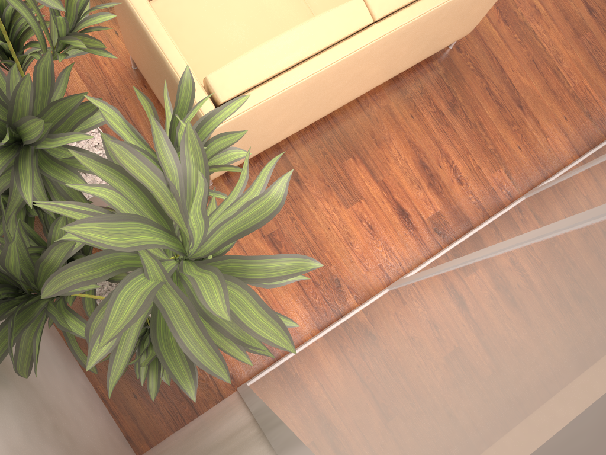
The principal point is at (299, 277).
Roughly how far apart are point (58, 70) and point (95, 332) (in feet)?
7.94

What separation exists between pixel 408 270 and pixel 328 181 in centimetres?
69

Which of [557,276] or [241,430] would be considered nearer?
[557,276]

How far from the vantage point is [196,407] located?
2.74 m

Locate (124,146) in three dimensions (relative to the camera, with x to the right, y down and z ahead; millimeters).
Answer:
(-265, -200, 794)

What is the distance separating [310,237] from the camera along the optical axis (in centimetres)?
296

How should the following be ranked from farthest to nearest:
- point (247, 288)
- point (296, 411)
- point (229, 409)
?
point (229, 409)
point (296, 411)
point (247, 288)

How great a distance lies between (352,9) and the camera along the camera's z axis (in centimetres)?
227

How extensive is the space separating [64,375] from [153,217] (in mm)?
1561

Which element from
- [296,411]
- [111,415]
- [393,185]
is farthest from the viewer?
[393,185]

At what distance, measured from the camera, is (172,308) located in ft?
3.40

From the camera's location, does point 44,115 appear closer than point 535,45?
Yes

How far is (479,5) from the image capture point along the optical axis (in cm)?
269

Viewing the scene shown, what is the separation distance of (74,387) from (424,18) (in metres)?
2.31

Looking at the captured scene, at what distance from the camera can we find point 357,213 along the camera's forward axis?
9.93 ft

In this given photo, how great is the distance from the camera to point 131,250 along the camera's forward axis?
85 cm

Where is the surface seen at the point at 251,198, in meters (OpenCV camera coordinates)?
(-0.11, -0.18, 1.15)

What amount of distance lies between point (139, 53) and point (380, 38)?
1.12 m

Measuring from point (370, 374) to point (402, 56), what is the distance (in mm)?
2063

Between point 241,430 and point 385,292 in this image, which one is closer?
point 241,430

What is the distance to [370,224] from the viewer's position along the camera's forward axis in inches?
119

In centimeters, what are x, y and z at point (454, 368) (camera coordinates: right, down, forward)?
(26, 15, 89)

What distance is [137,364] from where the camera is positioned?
5.51 ft
